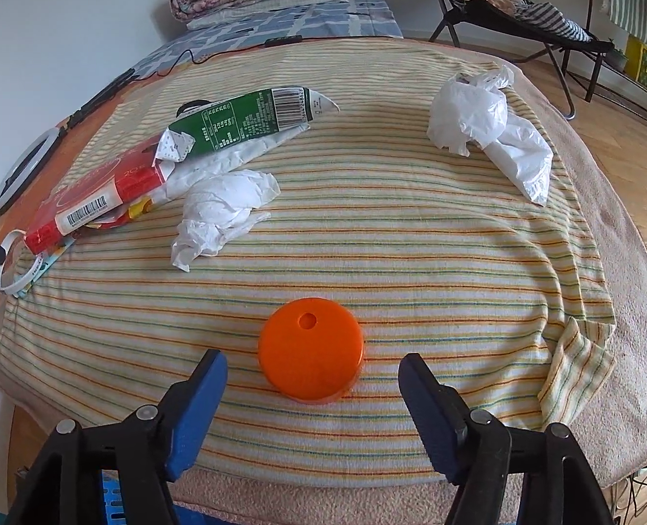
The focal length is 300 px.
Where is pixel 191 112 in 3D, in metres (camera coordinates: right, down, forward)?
(-0.094, -0.110, 0.184)

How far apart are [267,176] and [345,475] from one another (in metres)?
0.17

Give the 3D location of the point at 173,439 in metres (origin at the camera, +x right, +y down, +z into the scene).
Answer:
(-0.038, 0.045, 0.060)

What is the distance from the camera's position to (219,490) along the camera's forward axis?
0.11 meters

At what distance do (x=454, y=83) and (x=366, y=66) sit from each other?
16.2 cm

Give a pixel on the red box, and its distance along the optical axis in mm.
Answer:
(97, 199), 175 mm

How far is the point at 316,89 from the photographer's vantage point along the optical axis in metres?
0.27

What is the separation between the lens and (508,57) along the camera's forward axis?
1107mm

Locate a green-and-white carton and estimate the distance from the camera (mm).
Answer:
[248,118], 199 mm

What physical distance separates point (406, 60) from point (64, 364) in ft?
1.51

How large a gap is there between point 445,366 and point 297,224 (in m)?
0.12

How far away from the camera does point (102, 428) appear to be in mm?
58

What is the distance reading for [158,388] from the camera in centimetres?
13.4

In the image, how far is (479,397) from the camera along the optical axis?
0.378 feet

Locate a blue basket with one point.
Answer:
[117,522]

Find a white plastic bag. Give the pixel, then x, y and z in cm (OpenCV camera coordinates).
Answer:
(492, 126), at (12.1, -9.8, 17.4)

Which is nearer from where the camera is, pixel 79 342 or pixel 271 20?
pixel 79 342

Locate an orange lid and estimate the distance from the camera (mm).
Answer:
(310, 355), 117 mm

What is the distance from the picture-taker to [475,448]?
58 millimetres

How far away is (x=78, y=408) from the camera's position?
4.96 inches

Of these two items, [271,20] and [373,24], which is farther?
[271,20]

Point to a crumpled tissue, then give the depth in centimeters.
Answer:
(219, 213), 15.6 centimeters

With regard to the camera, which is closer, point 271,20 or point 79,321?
point 79,321
